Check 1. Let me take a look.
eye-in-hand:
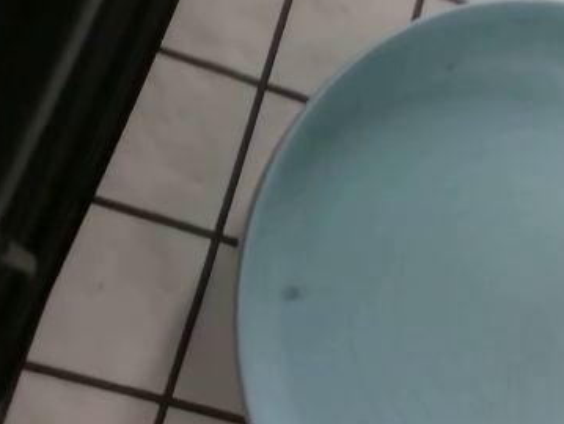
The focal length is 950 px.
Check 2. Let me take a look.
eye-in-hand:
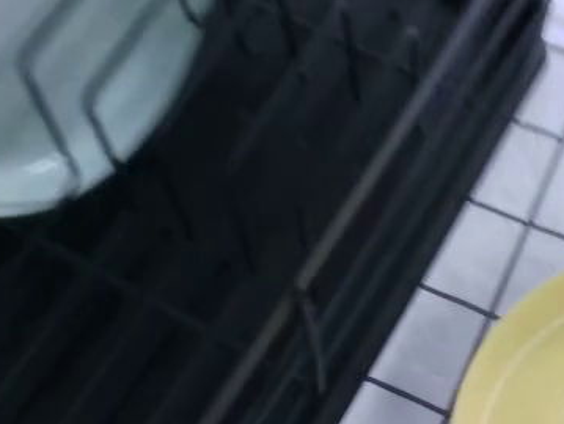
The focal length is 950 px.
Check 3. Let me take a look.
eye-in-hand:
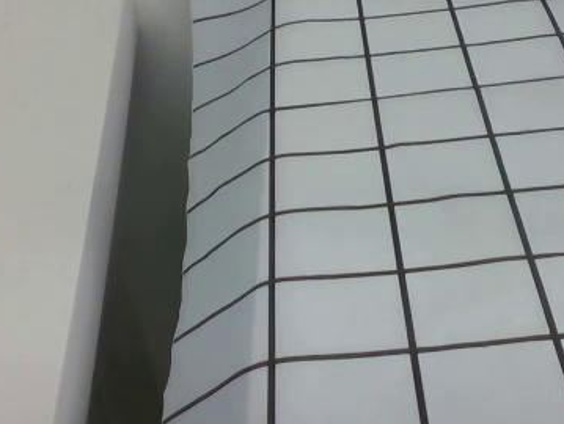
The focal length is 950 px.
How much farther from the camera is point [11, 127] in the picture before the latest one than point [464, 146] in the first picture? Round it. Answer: 0.08 metres
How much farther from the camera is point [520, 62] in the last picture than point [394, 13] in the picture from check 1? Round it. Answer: 0.13 metres
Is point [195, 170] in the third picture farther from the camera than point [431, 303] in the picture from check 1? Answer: Yep
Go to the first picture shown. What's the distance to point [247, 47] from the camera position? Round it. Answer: About 0.31 metres
